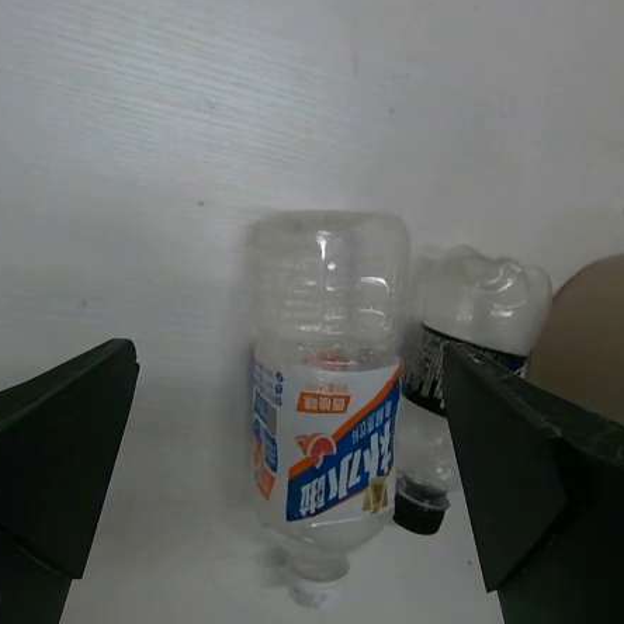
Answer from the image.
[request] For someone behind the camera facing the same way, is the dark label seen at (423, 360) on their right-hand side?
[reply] Yes
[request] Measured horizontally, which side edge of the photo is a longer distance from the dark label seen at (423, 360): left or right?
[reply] Left
